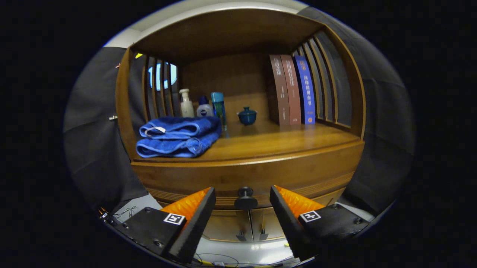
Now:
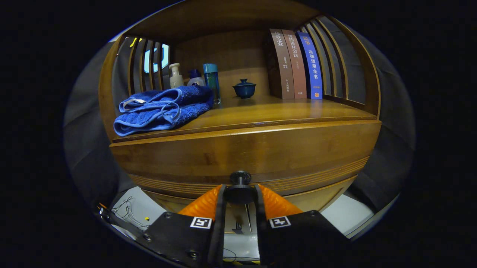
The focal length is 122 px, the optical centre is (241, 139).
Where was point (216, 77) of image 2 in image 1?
[222, 106]
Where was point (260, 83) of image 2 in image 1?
[261, 109]
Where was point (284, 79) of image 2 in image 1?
[281, 108]
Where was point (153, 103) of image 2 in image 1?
[174, 133]
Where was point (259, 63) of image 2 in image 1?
[260, 88]
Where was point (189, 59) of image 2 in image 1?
[196, 82]
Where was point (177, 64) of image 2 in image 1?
[187, 90]
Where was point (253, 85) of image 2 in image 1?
[255, 114]
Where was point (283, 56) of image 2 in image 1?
[280, 85]
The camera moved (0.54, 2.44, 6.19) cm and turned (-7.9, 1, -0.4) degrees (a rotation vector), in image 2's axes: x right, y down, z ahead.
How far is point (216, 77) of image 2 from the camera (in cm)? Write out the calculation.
In image 1: (222, 106)
Lens distortion: too large to triangulate
Estimated depth ≈ 29.9 cm
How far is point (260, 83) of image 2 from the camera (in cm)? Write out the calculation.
In image 1: (261, 109)
Lens distortion: too large to triangulate
Estimated depth ≈ 42.2 cm
